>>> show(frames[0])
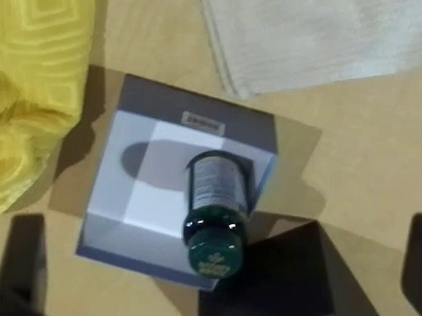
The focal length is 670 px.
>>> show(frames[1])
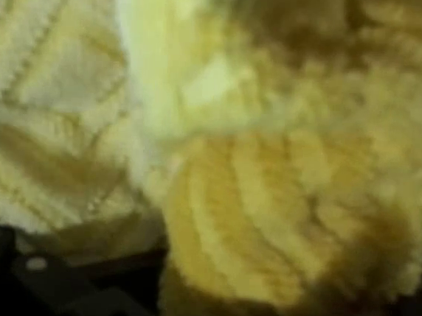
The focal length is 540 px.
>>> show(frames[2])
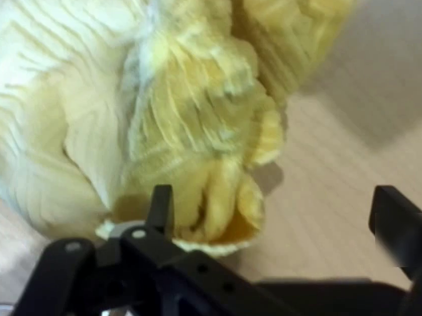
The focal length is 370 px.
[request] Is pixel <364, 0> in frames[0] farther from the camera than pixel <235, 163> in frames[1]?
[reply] Yes
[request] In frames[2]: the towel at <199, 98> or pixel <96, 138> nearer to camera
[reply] The towel at <199, 98>
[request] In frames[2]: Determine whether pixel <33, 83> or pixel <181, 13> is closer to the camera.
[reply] Pixel <181, 13>
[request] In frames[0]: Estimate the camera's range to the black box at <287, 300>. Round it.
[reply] About 55 centimeters
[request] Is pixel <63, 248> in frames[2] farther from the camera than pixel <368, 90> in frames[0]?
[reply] No
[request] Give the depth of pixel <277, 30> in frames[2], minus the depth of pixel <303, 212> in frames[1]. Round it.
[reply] 12 centimeters
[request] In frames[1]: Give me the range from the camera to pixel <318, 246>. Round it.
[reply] About 10 centimeters
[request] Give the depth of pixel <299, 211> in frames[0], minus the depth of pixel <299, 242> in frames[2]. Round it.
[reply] 34 centimeters
